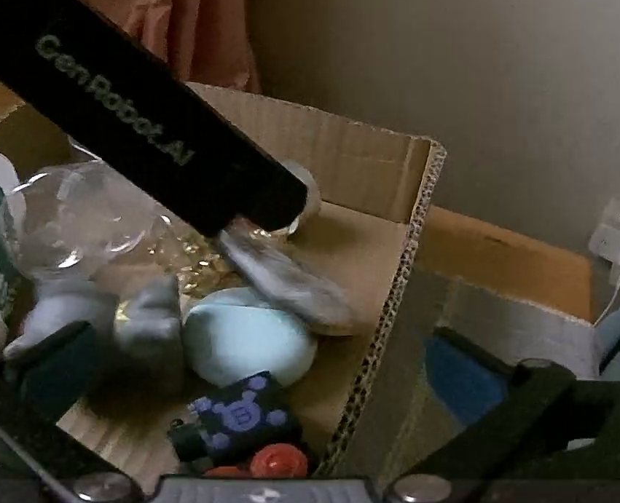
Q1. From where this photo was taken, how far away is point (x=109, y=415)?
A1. 8.7 inches.

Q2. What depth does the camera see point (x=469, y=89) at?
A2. 31.6 inches.

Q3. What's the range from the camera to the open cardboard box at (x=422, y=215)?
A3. 9.8 inches.

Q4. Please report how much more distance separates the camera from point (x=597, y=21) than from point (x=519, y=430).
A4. 22.3 inches.

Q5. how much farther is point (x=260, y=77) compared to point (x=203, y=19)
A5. 11.3 inches.

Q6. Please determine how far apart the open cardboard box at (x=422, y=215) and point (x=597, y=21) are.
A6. 24.0 inches.

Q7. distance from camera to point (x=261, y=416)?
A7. 7.7 inches.

